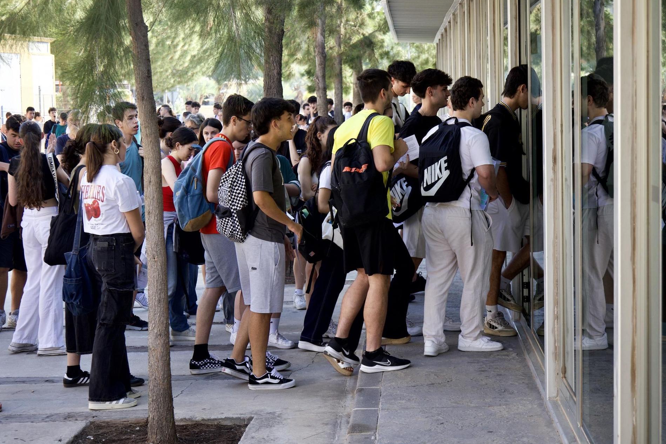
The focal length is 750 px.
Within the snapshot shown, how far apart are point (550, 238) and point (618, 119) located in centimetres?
148

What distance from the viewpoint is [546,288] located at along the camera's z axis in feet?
13.0

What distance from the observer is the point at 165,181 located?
678 centimetres

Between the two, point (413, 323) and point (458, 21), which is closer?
point (413, 323)

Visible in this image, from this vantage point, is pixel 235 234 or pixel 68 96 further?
pixel 235 234

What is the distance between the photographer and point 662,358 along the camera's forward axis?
229cm

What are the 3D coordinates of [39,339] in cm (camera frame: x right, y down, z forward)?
(-249, 100, 644)

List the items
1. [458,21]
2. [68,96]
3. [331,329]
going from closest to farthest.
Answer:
[68,96]
[331,329]
[458,21]

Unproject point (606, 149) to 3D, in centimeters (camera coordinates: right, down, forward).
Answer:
(103, -27, 282)

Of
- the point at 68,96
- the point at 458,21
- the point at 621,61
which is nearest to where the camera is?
the point at 621,61

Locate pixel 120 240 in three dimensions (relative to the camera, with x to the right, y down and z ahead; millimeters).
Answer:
(-1389, 122, 4934)

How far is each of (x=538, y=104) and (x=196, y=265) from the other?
3457mm

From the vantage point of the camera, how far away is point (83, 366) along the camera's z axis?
616cm

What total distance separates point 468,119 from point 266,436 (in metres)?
2.47

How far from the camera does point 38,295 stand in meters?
6.49

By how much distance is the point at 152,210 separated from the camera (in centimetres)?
430

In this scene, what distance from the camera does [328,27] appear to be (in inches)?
460

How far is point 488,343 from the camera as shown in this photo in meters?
5.34

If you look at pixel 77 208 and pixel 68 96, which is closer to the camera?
pixel 68 96

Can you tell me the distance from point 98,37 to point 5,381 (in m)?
3.06

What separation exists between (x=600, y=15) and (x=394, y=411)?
2.37 m

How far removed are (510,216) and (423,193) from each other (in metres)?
0.98

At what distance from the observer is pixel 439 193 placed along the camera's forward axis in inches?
197
